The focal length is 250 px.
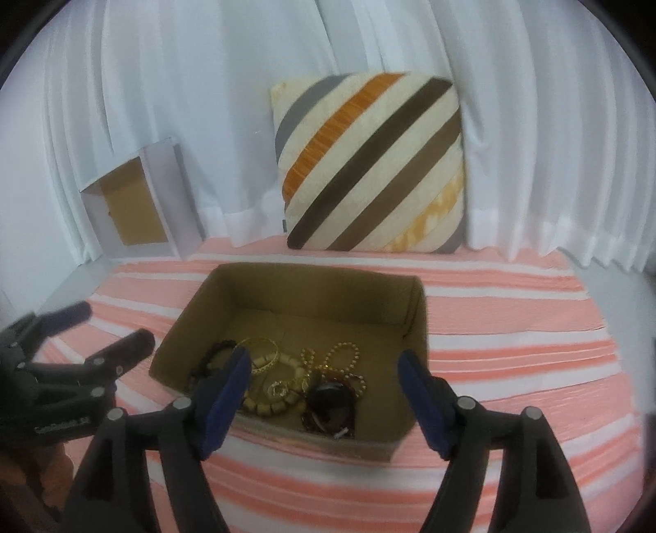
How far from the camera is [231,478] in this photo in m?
0.197

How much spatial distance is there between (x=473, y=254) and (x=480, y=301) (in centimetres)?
14.7

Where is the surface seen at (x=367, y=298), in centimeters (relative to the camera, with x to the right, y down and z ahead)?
(5.6, 2.1, 32.1)

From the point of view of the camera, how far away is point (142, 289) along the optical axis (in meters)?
0.500

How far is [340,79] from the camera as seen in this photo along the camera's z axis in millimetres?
372

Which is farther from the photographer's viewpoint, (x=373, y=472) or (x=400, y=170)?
(x=400, y=170)

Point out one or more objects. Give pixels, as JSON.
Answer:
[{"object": "brown cardboard box", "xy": [416, 328]}]

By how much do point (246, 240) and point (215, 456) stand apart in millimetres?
475

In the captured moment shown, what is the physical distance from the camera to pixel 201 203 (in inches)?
23.61

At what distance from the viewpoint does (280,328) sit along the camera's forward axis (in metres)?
0.363

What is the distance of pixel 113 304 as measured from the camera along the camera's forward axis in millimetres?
467

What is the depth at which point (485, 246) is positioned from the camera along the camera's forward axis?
0.459m

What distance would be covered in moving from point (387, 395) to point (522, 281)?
364mm

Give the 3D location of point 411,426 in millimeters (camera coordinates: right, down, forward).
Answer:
(66, 110, 161)

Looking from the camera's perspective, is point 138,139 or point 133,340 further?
point 138,139

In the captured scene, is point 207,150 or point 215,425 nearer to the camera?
point 215,425

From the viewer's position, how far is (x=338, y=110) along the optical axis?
1.274 ft

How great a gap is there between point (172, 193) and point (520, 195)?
30.14 inches
